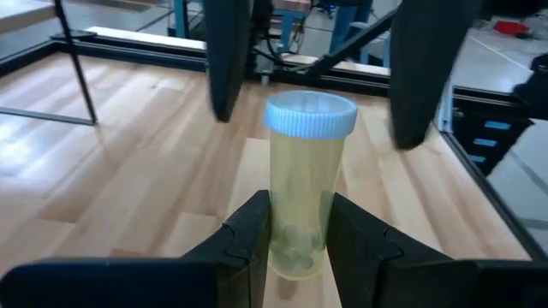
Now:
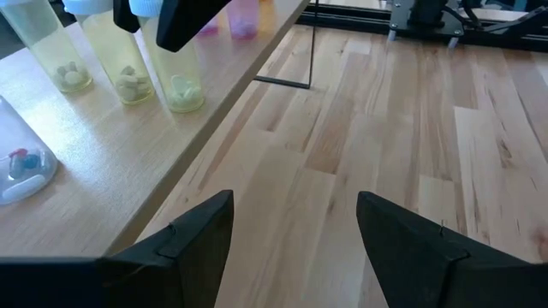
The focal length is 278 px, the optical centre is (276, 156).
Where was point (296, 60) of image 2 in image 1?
[97, 95]
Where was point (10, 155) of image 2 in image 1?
out of view
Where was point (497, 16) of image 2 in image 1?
[304, 60]
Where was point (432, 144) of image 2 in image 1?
[209, 177]
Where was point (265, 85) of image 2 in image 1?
[39, 122]
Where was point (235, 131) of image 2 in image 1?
out of view
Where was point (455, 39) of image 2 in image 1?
[266, 77]
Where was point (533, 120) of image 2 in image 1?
hidden
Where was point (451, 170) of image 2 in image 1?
[218, 204]
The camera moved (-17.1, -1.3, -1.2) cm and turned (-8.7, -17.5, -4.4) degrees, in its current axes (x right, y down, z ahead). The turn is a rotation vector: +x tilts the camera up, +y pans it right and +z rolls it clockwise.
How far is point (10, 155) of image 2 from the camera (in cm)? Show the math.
Match in image 1: out of view, so can't triangulate
Estimated depth ~ 11.9 cm
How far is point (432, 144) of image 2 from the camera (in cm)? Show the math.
Match in image 1: (209, 177)
Lens distortion: small
With the camera's turn undone = (209, 177) rotated by (8.7, 17.5, 4.4) degrees = (295, 133)
Parallax in x = 295 - 432 = -137 px
Pixels from centre = 295 - 276 = 19 px
Depth = (focal length * move right - pixels from centre * move ahead) / parallax = (278 * (-17.1) - 19 * (-1.2)) / (-137) = (-4753.8 - (-22.8)) / (-137) = -4731 / (-137) = 34.5 cm
